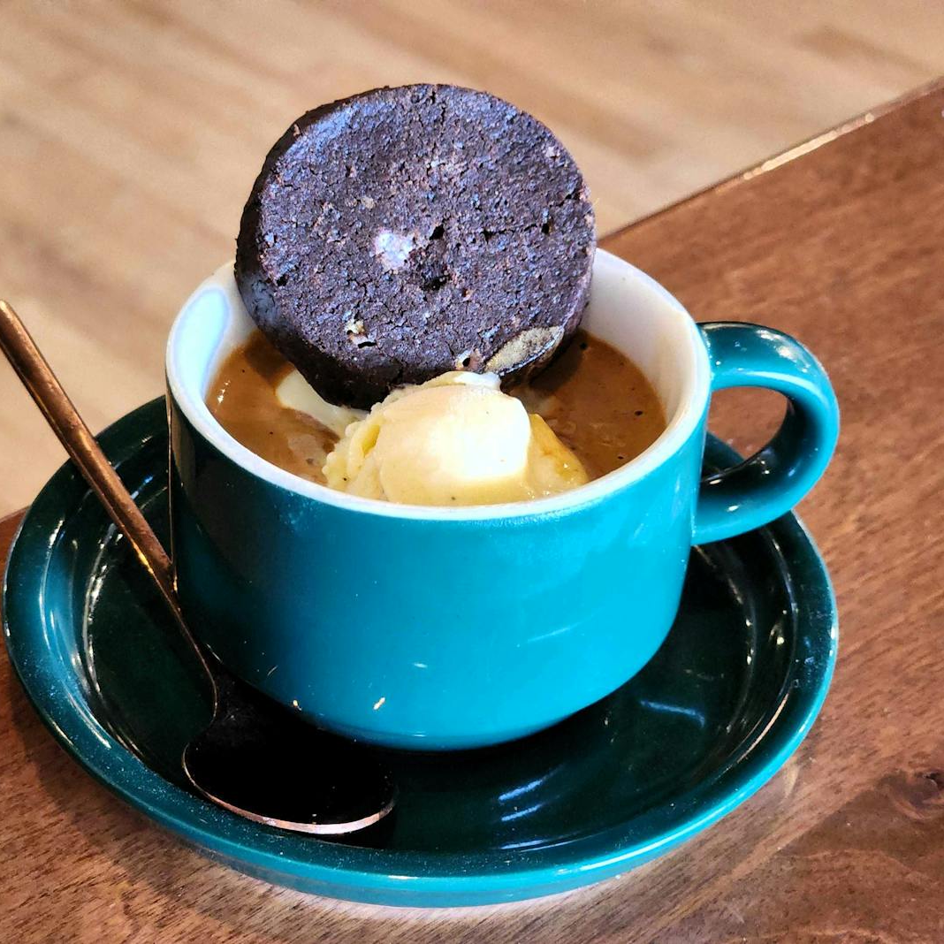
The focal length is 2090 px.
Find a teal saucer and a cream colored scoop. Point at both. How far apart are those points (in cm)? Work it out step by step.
Teal saucer: pixel (450, 797), depth ≈ 38.2 cm
Cream colored scoop: pixel (445, 445), depth ≈ 36.6 cm
Offset across the image ≈ 6.4 cm
Depth offset = 38.2 - 36.6 = 1.6 cm
Straight-line distance = √(offset across the image² + depth offset²) = √(6.4² + 1.6²) = 6.6 cm
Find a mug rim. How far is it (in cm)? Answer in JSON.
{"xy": [460, 513], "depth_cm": 34.9}
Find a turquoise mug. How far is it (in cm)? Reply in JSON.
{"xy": [474, 567], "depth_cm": 35.4}
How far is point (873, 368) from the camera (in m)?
0.490
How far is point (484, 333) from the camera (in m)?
0.396
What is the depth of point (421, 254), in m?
0.395
